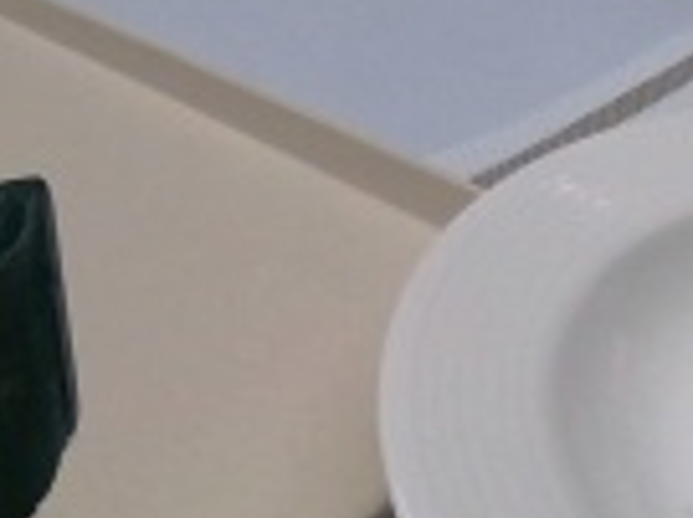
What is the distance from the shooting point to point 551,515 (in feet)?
0.565

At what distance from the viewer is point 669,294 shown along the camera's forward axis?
23.3 cm

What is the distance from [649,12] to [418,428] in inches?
11.06

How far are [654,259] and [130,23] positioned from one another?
0.266m

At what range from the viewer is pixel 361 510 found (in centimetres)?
20.2

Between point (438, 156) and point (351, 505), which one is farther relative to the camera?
point (438, 156)

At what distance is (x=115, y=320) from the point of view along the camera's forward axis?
270mm

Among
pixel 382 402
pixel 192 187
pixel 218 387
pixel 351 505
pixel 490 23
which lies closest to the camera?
pixel 382 402

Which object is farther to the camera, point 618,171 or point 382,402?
point 618,171

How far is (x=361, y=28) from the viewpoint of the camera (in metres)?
0.418

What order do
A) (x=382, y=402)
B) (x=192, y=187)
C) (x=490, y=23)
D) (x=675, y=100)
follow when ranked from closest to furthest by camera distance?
(x=382, y=402) → (x=192, y=187) → (x=675, y=100) → (x=490, y=23)

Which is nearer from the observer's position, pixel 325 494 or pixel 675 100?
pixel 325 494

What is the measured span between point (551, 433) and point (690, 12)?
0.894 feet

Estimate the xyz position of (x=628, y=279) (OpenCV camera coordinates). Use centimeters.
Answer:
(5.9, 0.4, 22.9)

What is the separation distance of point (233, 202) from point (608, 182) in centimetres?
10.9

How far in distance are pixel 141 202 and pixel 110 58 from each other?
0.094 meters

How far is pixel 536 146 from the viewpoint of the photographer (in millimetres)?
330

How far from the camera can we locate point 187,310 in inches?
10.63

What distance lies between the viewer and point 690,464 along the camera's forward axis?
0.206 metres

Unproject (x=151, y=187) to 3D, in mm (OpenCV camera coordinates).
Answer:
(-53, -21, 320)

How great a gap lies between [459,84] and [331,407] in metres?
0.163

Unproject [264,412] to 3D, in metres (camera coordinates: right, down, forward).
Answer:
(-0.016, 0.031, 0.239)

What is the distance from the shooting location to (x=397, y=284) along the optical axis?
27.2cm
